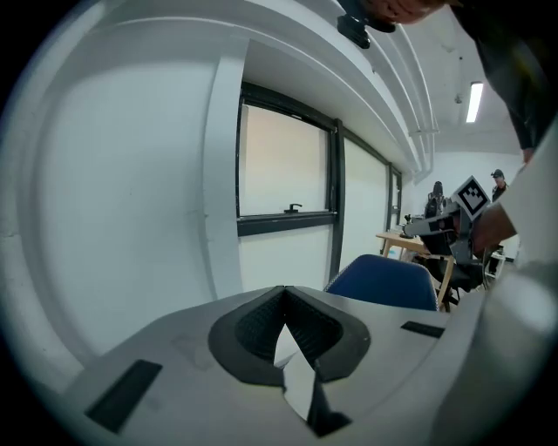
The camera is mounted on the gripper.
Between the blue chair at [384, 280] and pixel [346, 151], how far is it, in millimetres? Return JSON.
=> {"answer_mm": 1233}
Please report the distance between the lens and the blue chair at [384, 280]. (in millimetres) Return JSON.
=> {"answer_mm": 380}
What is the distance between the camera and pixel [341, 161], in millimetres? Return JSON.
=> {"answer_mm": 980}
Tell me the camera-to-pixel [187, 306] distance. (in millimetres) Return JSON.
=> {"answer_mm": 331}
